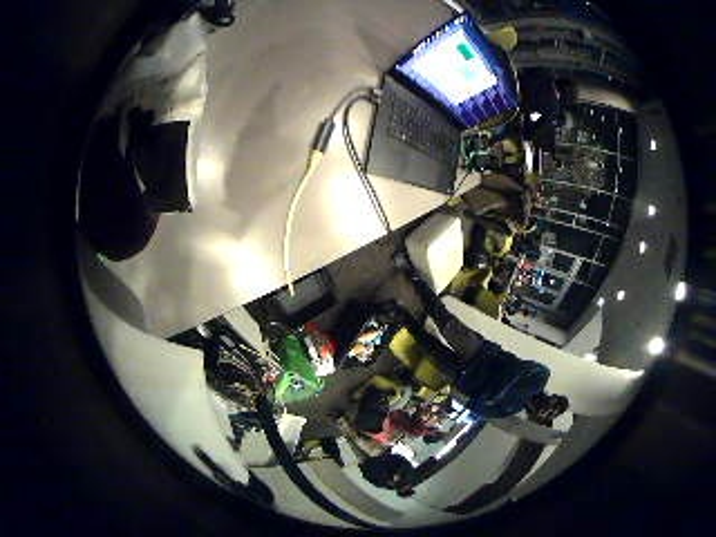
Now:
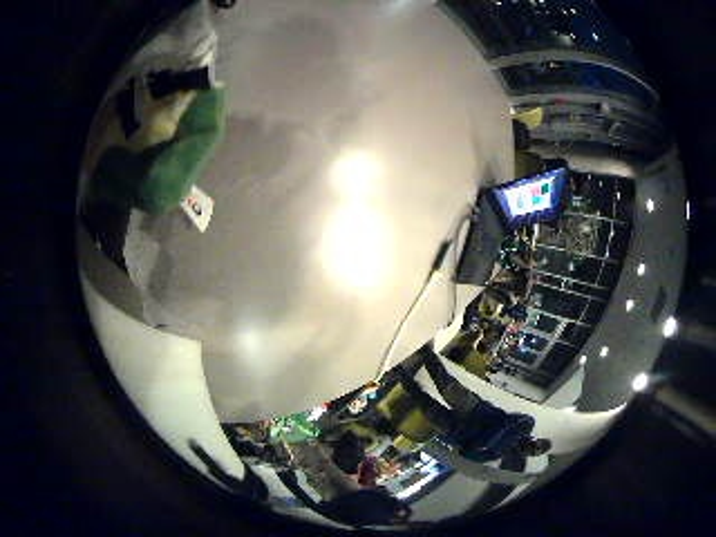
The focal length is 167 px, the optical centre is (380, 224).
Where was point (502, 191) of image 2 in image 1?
[409, 64]
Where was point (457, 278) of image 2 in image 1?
[366, 168]
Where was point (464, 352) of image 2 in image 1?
[475, 291]
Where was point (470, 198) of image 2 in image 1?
[366, 81]
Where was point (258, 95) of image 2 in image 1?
out of view
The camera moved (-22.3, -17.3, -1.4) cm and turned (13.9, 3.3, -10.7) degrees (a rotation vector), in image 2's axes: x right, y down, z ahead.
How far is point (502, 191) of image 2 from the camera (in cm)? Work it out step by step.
Same point in image 1: (409, 64)
Lens distortion: too large to triangulate
Depth by eye ~ 38.1 cm
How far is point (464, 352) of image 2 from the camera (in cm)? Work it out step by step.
Same point in image 1: (475, 291)
Lens distortion: too large to triangulate
Depth by eye ~ 196.3 cm
